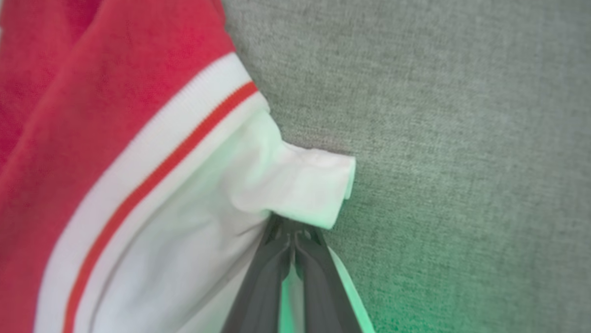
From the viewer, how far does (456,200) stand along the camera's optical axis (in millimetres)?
77

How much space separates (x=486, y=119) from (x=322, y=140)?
53 mm

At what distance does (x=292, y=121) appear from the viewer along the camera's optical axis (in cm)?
8.0

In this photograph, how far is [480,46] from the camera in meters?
0.08

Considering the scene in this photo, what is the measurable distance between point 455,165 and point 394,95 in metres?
0.03

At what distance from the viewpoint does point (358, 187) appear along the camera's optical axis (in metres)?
0.08

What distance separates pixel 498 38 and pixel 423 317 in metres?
0.10

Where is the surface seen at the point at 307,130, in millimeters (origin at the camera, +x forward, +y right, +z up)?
(80, 4, 12)

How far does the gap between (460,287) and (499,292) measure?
0.01m

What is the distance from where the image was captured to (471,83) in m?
0.08

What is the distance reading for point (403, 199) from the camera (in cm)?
7.7

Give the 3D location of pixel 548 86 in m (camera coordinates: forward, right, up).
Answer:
(0.080, 0.084, 0.027)

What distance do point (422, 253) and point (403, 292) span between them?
14 millimetres

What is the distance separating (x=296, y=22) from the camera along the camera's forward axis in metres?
0.08

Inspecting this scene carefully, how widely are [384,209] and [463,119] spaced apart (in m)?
0.04

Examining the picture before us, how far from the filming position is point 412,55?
8.1cm

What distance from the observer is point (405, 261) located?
76 millimetres

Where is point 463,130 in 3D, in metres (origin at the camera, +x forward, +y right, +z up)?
(0.079, 0.054, 0.012)
